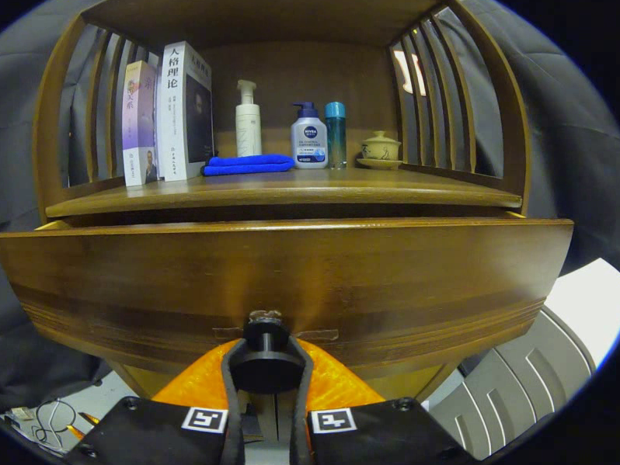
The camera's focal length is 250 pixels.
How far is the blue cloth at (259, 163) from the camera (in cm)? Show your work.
True span ≈ 13.6 cm
Edges: (203, 167), (294, 161)
Span in pixels = √((294 - 203)² + (167 - 161)²) = 91 px
Distance = focal length · true span / span in pixels = 250 · 13.6 / 91 = 37.4 cm
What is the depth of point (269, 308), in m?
0.146
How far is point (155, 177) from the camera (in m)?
0.363
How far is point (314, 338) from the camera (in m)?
0.153
